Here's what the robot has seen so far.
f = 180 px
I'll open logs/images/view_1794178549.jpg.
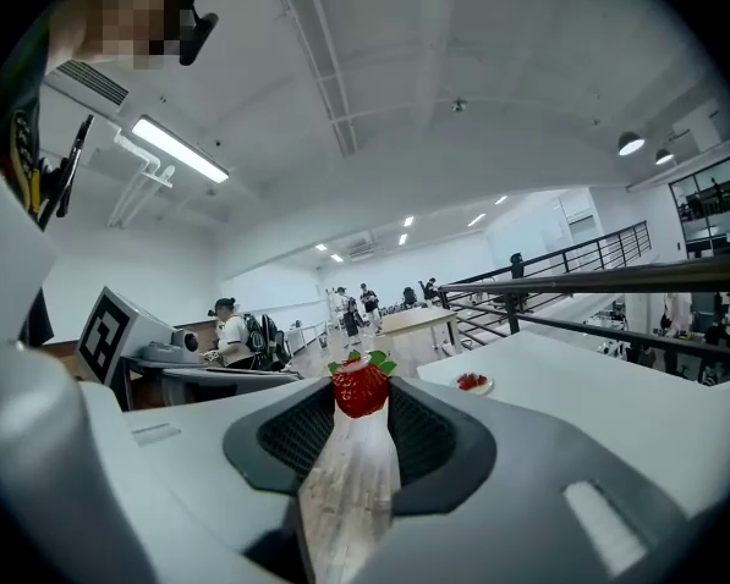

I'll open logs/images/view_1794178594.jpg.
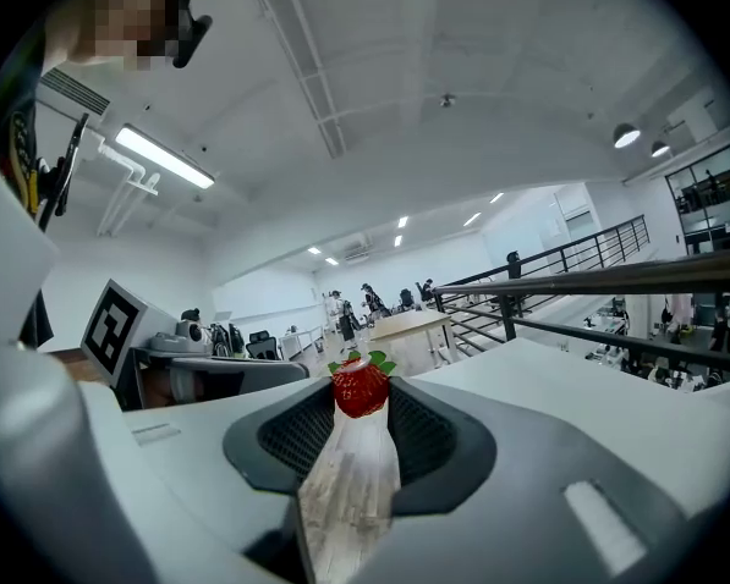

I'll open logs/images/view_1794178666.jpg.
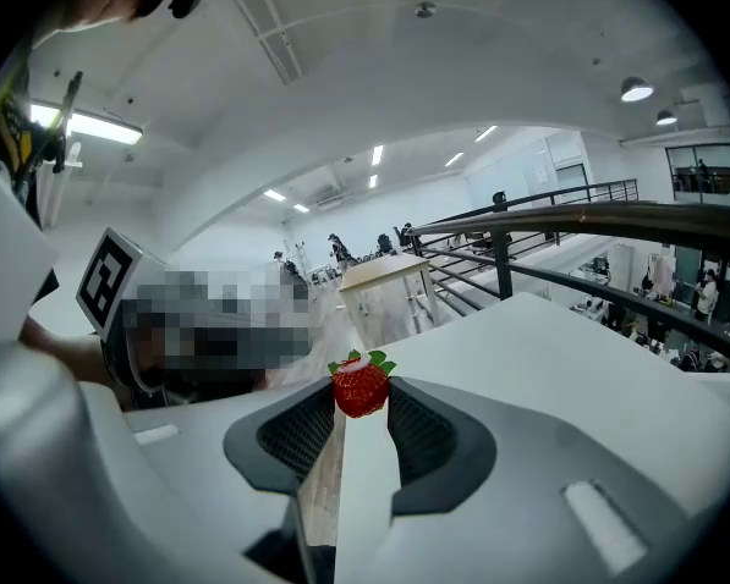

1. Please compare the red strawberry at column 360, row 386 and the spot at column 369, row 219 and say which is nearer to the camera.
the red strawberry at column 360, row 386
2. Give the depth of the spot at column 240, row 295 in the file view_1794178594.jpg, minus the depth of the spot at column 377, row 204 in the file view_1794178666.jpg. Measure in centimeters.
-175 centimetres
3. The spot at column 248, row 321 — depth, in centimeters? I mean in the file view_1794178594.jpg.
369 centimetres
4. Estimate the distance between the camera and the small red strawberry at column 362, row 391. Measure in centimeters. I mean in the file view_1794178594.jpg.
9 centimetres
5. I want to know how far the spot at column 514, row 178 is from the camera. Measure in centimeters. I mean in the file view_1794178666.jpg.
393 centimetres
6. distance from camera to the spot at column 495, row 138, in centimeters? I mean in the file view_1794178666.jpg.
370 centimetres
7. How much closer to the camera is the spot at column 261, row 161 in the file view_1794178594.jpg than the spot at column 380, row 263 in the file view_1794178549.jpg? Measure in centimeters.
342 centimetres
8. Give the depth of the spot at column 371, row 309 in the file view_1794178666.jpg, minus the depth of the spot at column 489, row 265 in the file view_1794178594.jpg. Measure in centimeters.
-224 centimetres
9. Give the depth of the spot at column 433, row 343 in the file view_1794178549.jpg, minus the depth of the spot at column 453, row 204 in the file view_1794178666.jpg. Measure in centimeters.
-238 centimetres
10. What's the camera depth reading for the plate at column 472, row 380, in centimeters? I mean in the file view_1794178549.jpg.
56 centimetres
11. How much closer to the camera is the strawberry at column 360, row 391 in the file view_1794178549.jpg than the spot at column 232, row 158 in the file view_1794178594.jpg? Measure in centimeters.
173 centimetres
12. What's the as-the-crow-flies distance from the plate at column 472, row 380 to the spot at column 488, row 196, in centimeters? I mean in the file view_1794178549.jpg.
308 centimetres
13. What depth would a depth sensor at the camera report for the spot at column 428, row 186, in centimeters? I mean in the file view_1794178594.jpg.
246 centimetres
